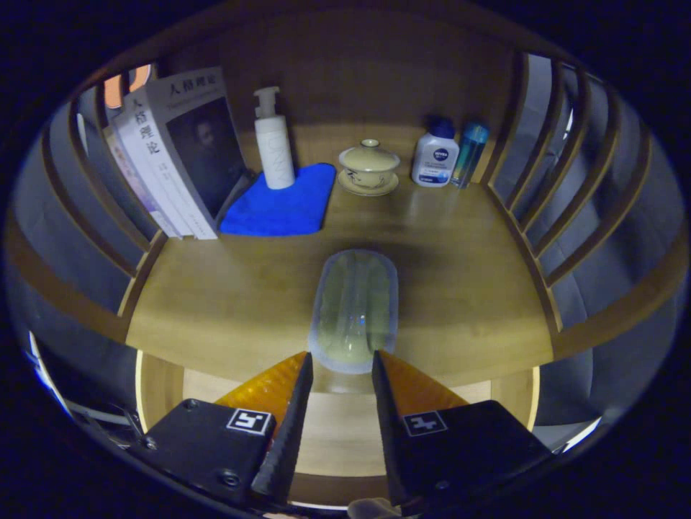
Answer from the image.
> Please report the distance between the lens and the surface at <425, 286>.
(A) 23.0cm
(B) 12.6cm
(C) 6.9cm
A
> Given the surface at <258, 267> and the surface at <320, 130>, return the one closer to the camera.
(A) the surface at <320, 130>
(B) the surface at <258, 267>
B
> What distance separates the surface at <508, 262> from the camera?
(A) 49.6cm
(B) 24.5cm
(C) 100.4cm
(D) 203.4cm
B
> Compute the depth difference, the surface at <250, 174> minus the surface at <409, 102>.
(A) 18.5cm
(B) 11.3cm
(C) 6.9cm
B
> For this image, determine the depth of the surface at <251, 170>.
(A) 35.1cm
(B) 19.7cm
A
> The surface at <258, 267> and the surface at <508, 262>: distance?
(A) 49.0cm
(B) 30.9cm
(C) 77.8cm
B
